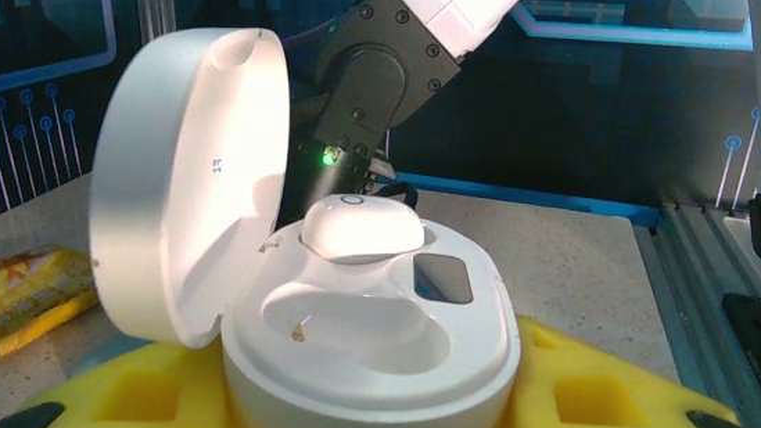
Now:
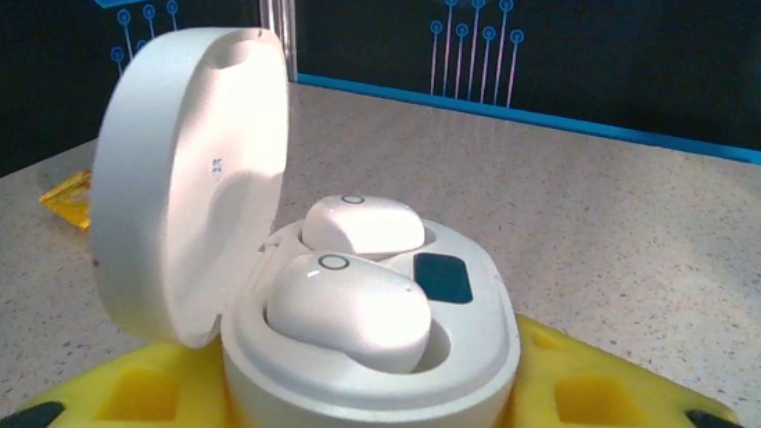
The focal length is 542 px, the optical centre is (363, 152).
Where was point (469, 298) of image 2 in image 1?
on the gripper
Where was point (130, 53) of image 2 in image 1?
[7, 137]
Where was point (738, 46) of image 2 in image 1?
[570, 112]
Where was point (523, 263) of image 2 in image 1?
hidden
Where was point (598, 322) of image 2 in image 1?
hidden
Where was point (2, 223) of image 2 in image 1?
out of view
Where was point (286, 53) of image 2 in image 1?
hidden
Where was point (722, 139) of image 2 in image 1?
[567, 190]
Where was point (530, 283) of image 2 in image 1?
hidden
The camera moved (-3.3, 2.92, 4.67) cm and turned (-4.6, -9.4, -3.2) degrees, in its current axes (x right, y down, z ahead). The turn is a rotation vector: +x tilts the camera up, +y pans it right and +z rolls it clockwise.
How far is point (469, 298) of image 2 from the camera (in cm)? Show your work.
Same point in image 1: it moves with the camera, so can't triangulate
Depth ≈ 7.5 cm
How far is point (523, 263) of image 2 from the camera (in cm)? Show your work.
Same point in image 1: hidden, so can't triangulate
Depth ≈ 40.1 cm
